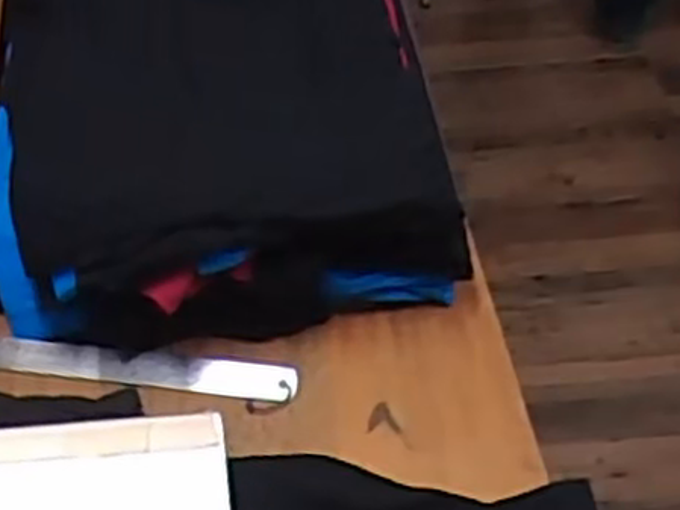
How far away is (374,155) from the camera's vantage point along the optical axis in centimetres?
83.2

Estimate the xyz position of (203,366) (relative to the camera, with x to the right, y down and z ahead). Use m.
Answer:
(-0.107, 0.088, 0.842)

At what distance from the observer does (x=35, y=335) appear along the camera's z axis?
33.45 inches

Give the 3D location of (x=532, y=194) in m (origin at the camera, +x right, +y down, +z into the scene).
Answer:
(0.355, -0.113, 2.064)

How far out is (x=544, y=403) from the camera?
5.773ft

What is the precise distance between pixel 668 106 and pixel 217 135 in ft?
5.344

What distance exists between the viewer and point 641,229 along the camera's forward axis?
204.1 centimetres

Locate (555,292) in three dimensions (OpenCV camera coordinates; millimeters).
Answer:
(368, 65, 1919)

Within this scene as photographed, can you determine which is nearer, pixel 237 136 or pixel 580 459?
pixel 237 136

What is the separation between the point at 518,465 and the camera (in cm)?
80.6

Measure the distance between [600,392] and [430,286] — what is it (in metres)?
0.980

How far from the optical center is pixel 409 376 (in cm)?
85.6

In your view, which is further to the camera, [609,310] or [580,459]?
[609,310]

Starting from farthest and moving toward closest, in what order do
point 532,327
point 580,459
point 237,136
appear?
point 532,327, point 580,459, point 237,136

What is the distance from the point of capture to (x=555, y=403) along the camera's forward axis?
176.5 centimetres

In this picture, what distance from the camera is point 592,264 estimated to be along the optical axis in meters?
1.974

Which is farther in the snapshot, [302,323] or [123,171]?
[302,323]

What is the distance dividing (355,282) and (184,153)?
0.172m

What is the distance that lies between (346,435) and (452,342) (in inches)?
4.89

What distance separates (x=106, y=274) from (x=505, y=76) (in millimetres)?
1595

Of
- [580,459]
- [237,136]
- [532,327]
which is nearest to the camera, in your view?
[237,136]

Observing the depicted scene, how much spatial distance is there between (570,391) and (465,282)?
94.8cm

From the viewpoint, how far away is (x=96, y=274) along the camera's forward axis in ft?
2.542
